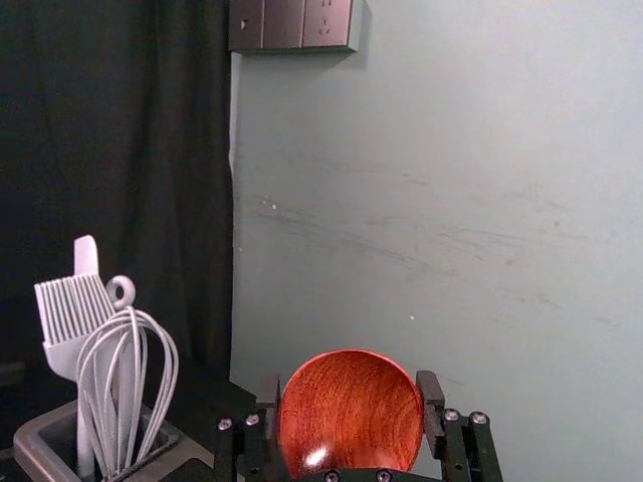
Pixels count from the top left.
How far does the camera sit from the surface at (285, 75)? 75.0 centimeters
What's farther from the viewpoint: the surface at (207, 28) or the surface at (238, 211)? The surface at (238, 211)
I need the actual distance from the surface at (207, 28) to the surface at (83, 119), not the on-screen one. 28.2 centimeters
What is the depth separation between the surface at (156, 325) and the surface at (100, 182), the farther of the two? 53.6 centimeters
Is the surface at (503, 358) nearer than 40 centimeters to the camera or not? No
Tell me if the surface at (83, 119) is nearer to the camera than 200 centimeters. Yes
